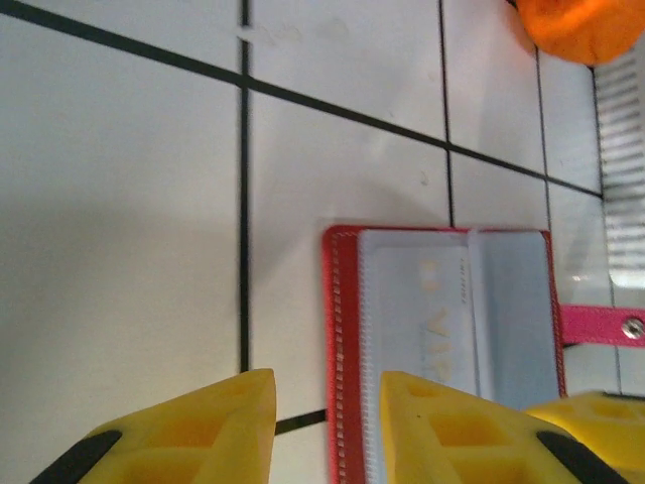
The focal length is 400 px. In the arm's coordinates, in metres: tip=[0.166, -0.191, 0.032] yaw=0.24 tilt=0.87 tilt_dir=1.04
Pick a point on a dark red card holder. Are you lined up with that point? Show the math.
Dark red card holder: pixel (344, 333)
Going straight down, the gripper lands at: (269, 372)
Gap right in the image ≈ 0.024 m
Gap up in the image ≈ 0.010 m
Image right, in the arm's axes = (cos(yaw), sin(yaw)) = (cos(0.24), sin(0.24)) = (0.971, 0.238)
Image up, in the arm's axes = (-sin(yaw), cos(yaw)) = (-0.238, 0.971)
Move = gap right · image right + gap up · image up = 0.024 · (0.971, 0.238) + 0.010 · (-0.238, 0.971) = (0.021, 0.015) m
Goal = tip + move = (0.166, -0.191) + (0.021, 0.015) = (0.187, -0.176) m
Length of the move = √(0.021² + 0.015²) = 0.026 m
Lined up (within 0.02 m)? 0.026 ≥ 0.02, so no
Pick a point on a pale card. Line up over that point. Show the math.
Pale card: pixel (428, 314)
Going straight down, the gripper lands at: (269, 372)
Gap right in the image ≈ 0.067 m
Gap up in the image ≈ 0.014 m
Image right, in the arm's axes = (cos(yaw), sin(yaw)) = (cos(0.24), sin(0.24)) = (0.971, 0.238)
Image up, in the arm's axes = (-sin(yaw), cos(yaw)) = (-0.238, 0.971)
Move = gap right · image right + gap up · image up = 0.067 · (0.971, 0.238) + 0.014 · (-0.238, 0.971) = (0.062, 0.030) m
Goal = tip + move = (0.166, -0.191) + (0.062, 0.030) = (0.228, -0.161) m
Length of the move = √(0.062² + 0.030²) = 0.069 m
Lined up before the move (within 0.02 m)? 0.069 ≥ 0.02, so no
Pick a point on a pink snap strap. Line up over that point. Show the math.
Pink snap strap: pixel (602, 325)
Going straight down, the gripper lands at: (269, 372)
Gap right in the image ≈ 0.195 m
Gap up in the image ≈ 0.006 m
Image right, in the arm's axes = (cos(yaw), sin(yaw)) = (cos(0.24), sin(0.24)) = (0.971, 0.238)
Image up, in the arm's axes = (-sin(yaw), cos(yaw)) = (-0.238, 0.971)
Move = gap right · image right + gap up · image up = 0.195 · (0.971, 0.238) + 0.006 · (-0.238, 0.971) = (0.188, 0.052) m
Goal = tip + move = (0.166, -0.191) + (0.188, 0.052) = (0.354, -0.139) m
Length of the move = √(0.188² + 0.052²) = 0.195 m
Lined up before the move (within 0.02 m)? 0.195 ≥ 0.02, so no
